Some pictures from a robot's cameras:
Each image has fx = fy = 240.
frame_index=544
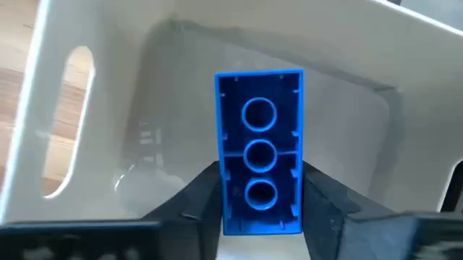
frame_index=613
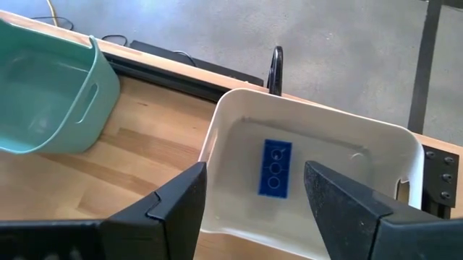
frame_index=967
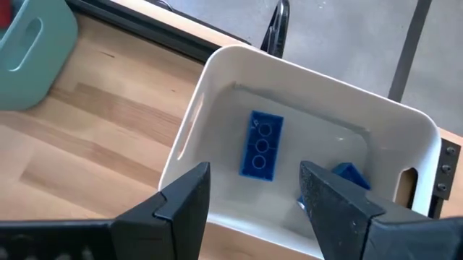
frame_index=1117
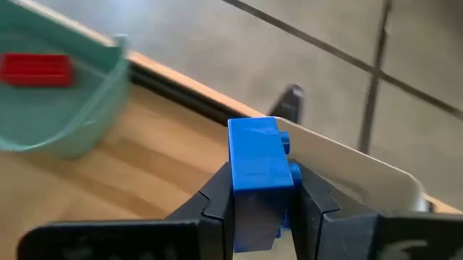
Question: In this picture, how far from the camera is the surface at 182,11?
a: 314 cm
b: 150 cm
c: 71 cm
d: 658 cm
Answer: b

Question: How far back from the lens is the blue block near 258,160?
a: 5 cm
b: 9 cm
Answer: b

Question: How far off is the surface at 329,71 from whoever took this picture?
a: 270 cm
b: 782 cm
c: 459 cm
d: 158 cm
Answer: d

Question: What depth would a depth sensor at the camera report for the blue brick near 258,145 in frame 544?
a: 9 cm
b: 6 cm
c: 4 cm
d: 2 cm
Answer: a

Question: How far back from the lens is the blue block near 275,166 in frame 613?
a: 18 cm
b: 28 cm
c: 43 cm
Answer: b

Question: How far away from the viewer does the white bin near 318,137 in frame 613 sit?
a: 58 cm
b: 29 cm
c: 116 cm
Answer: b

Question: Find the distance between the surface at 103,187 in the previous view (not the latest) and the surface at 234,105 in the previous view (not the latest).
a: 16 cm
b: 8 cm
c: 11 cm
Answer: a

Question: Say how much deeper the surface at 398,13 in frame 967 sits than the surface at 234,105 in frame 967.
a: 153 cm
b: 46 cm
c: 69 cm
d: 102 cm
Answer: d

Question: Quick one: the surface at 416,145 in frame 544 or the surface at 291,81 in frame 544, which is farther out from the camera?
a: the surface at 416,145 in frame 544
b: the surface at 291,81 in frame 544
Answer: a

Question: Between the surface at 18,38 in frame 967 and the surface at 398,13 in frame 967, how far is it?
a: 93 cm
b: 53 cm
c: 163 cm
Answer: c

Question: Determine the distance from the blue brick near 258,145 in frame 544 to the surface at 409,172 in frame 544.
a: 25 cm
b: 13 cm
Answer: b

